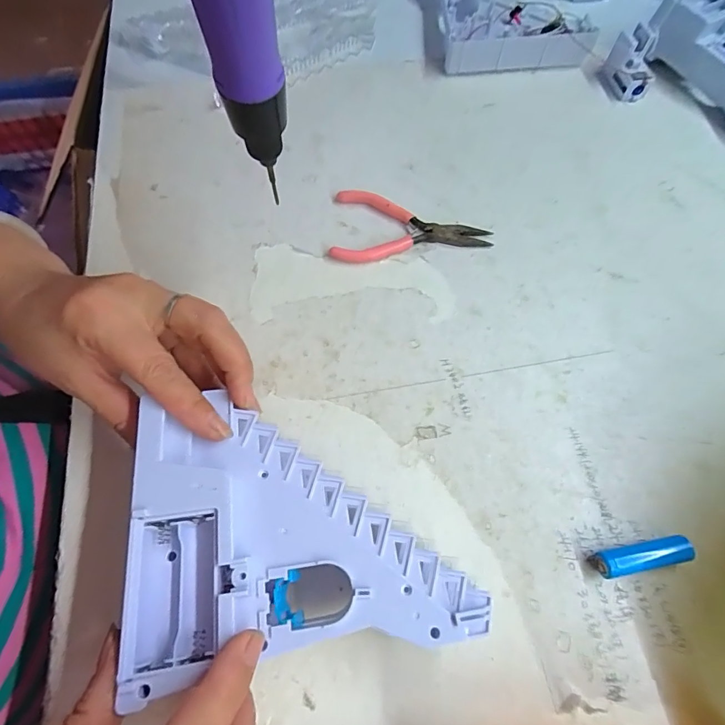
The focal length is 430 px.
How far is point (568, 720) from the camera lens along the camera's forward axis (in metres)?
0.211

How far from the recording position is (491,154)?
360 mm

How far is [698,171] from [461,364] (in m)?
0.271

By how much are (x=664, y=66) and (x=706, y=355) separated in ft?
0.971

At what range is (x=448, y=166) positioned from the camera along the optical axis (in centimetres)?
35.9

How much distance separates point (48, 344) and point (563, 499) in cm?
29.4

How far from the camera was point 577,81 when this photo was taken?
400mm

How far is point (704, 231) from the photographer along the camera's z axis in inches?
13.09

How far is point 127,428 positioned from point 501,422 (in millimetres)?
218

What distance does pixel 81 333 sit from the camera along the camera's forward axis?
203mm

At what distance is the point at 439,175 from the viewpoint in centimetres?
35.3

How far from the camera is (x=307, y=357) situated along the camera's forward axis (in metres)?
0.287

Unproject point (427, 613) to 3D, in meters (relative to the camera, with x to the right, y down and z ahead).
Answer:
(0.030, 0.117, 0.199)

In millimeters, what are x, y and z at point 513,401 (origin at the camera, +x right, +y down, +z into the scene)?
(98, 25, 278)

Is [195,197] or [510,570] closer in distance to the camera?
[510,570]

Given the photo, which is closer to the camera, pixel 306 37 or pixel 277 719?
pixel 277 719

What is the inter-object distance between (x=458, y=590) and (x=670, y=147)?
0.396 metres

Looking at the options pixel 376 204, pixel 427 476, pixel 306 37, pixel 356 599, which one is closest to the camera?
pixel 356 599

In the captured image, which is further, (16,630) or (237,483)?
(16,630)

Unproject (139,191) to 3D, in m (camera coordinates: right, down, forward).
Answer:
(-0.177, -0.136, 0.338)

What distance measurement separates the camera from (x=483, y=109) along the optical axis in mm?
379

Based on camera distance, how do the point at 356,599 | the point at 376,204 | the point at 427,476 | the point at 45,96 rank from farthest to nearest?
the point at 45,96 → the point at 376,204 → the point at 427,476 → the point at 356,599

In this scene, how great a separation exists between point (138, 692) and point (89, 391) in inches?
5.48
